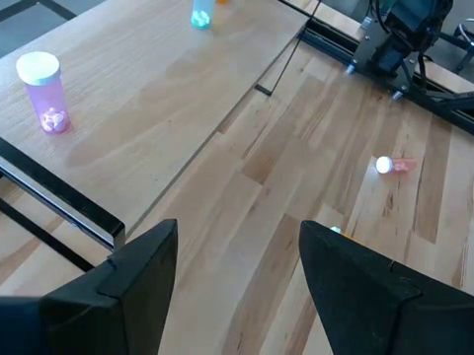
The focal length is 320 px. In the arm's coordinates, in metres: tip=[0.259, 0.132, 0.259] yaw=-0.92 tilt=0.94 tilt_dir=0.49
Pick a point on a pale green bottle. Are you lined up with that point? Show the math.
Pale green bottle: at (202, 15)
Going straight down, the gripper lands at: (170, 337)
Error right in the image ≈ -0.002 m
Error up in the image ≈ 0.307 m
Image right, in the arm's axes = (cos(yaw), sin(yaw)) = (cos(-0.92), sin(-0.92)) = (0.606, -0.796)
Image up, in the arm's axes = (-sin(yaw), cos(yaw)) = (0.796, 0.606)
Move = error right · image right + error up · image up = -0.002 · (0.606, -0.796) + 0.307 · (0.796, 0.606) = (0.243, 0.188) m
New position = tip + move = (0.259, 0.132) + (0.243, 0.188) = (0.502, 0.320) m
Distance to move = √(0.243² + 0.188²) = 0.307 m
Lined up (within 0.02 m)? 0.307 ≥ 0.02, so no
